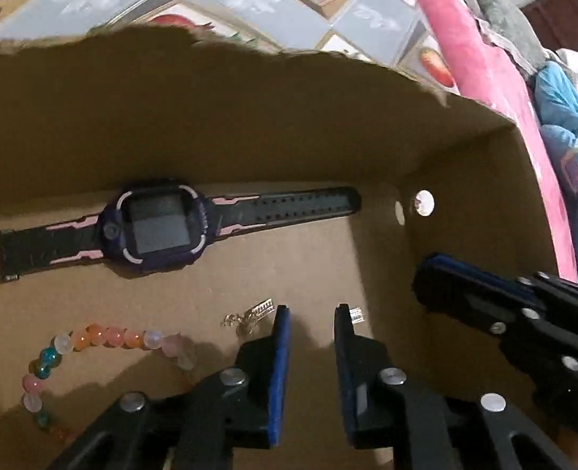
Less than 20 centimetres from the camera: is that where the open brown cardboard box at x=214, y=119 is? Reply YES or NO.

YES

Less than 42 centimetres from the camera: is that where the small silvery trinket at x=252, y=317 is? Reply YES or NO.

YES

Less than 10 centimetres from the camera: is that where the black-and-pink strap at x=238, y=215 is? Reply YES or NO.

NO

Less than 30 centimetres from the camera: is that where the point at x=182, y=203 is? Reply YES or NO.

YES

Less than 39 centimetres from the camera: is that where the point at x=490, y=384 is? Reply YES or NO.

YES

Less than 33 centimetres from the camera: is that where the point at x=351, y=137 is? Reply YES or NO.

YES

